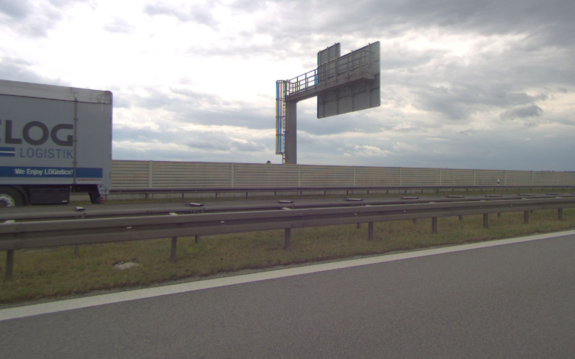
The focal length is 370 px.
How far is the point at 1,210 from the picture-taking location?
5.70 metres

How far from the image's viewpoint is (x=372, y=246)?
266 inches

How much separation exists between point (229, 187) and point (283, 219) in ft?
53.6

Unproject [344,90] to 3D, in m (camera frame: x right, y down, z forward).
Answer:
(3.57, -5.37, 23.09)

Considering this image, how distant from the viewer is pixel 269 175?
24.9 metres

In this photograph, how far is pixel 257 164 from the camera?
2443 centimetres

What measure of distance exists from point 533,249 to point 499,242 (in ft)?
2.16

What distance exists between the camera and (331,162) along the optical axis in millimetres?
27511

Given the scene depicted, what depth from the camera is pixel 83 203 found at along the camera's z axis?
6.27 meters

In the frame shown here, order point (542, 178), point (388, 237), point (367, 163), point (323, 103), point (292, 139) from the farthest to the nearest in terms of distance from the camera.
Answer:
point (542, 178) → point (367, 163) → point (292, 139) → point (323, 103) → point (388, 237)

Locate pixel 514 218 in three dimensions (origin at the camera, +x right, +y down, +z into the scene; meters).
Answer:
(6.54, 1.08, 10.93)

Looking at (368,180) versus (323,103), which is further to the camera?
(368,180)

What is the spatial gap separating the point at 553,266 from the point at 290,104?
74.9ft

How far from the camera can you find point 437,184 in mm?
31935

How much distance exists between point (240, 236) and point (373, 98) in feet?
51.4

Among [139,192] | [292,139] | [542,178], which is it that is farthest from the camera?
[542,178]

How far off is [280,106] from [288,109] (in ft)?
1.77

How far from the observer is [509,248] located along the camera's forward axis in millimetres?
7086

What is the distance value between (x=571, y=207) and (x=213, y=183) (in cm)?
1756

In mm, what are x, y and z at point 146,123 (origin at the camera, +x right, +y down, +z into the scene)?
(-4816, -1849, 12463)

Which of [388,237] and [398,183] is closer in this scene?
[388,237]

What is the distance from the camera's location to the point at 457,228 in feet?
29.0

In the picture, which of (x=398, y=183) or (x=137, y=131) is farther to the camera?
(x=398, y=183)
